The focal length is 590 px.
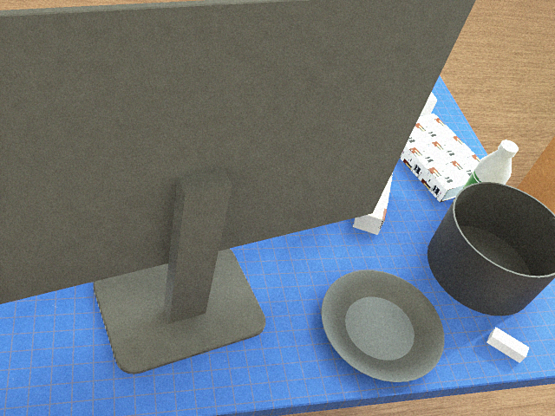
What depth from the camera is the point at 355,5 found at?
57.2 cm

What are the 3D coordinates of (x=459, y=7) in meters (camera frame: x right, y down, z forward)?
(0.197, -0.218, 0.638)

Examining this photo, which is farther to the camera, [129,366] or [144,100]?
[129,366]

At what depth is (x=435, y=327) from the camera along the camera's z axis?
90.7cm

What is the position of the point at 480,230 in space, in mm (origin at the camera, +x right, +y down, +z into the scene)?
(378, 43, 1090)

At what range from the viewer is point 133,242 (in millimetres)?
698

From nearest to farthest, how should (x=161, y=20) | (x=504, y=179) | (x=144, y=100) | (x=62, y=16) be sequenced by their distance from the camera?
(x=62, y=16) → (x=161, y=20) → (x=144, y=100) → (x=504, y=179)

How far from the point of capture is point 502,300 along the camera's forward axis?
932 millimetres

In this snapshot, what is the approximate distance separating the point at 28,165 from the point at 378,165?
0.452 meters

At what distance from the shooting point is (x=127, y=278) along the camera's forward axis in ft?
2.827

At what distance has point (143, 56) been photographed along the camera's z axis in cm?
51.1

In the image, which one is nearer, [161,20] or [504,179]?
[161,20]

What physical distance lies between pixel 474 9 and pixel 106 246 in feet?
10.319

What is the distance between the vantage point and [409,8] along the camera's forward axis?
0.606 meters

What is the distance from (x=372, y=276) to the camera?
94.9 cm

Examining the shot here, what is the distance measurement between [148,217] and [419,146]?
26.49 inches

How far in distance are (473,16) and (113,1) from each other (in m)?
1.929
